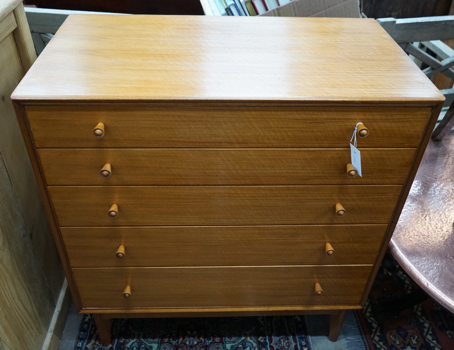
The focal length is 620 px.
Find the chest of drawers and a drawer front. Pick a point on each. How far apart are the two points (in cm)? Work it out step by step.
Chest of drawers: at (222, 161), depth: about 141.2 cm
Drawer front: at (224, 127), depth: about 135.6 cm
Difference across the image: about 7.4 cm
Depth difference = 141.2 - 135.6 = 5.6 cm
Straight-line distance = sqrt(difference across the image^2 + depth difference^2) = sqrt(7.4^2 + 5.6^2) = 9.3 cm
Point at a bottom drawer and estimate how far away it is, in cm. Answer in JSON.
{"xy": [222, 285], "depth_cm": 167.5}
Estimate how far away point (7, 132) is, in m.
1.555
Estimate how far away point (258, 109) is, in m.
1.333
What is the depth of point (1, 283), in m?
1.554
